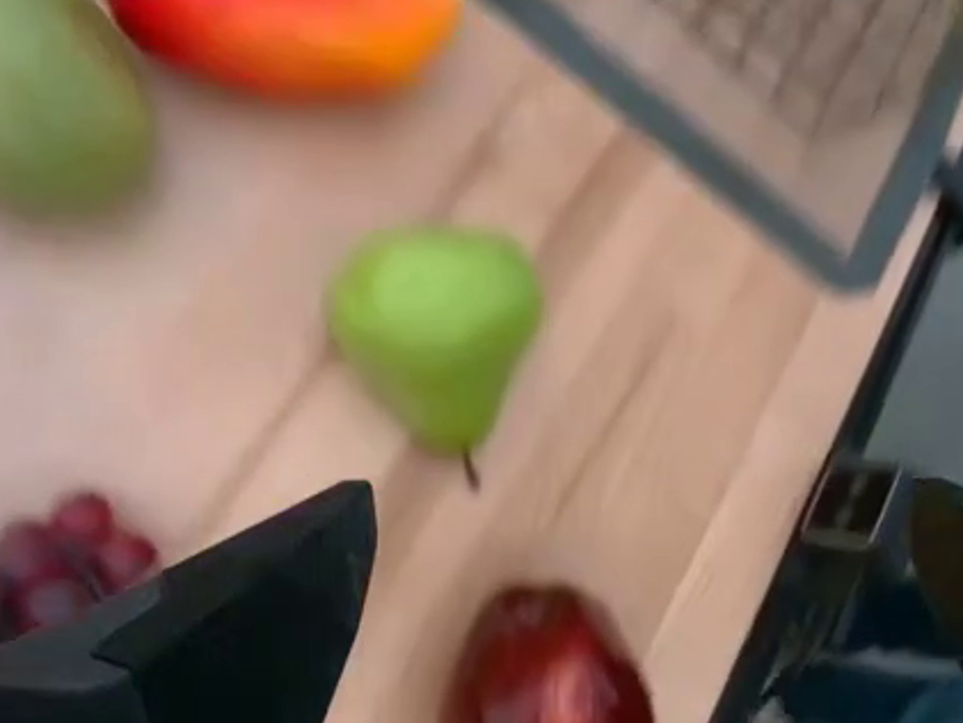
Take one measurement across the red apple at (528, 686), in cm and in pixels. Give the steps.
True span ≈ 6.7 cm
Opposite edges: (451, 686), (643, 686)
Span in the image = 643 − 451 = 192 px
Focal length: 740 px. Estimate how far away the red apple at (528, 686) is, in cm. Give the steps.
Distance = focal length × true span ÷ span in the image = 740 × 6.7 ÷ 192 = 25.8 cm
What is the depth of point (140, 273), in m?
0.270
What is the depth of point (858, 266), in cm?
41.1
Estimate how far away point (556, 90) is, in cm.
34.8
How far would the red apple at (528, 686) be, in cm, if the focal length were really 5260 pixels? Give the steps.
Distance = focal length × true span ÷ span in the image = 5260 × 6.7 ÷ 192 = 183.6 cm
